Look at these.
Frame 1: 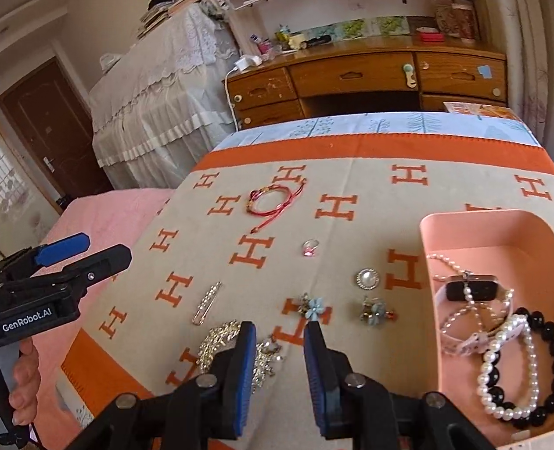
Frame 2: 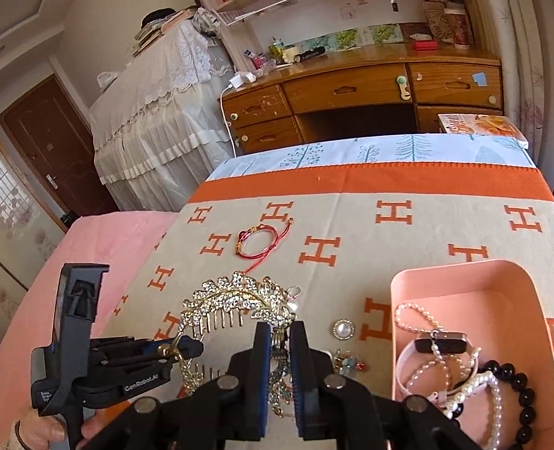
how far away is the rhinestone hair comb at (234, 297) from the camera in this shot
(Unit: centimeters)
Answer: 12.5 cm.
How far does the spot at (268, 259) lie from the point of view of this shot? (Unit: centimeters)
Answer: 33.8 cm.
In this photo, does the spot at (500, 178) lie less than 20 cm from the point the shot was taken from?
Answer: No.
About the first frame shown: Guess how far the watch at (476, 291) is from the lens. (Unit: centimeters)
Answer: 15.5 cm.
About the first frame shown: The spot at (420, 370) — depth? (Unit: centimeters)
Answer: 15.0 cm.
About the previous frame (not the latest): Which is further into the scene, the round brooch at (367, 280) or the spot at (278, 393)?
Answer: The round brooch at (367, 280).
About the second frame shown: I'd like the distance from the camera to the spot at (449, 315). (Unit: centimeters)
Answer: 19.3 cm.
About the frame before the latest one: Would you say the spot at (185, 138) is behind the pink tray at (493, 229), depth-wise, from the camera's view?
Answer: Yes.
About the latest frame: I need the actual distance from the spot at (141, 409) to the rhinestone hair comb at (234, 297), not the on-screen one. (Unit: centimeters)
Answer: 7.4 cm.
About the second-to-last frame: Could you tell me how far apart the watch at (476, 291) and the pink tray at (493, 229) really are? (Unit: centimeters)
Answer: 6.7 cm.
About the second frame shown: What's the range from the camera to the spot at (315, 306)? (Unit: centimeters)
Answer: 26.1 cm.
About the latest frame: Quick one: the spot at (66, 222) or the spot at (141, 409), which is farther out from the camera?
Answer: The spot at (66, 222).
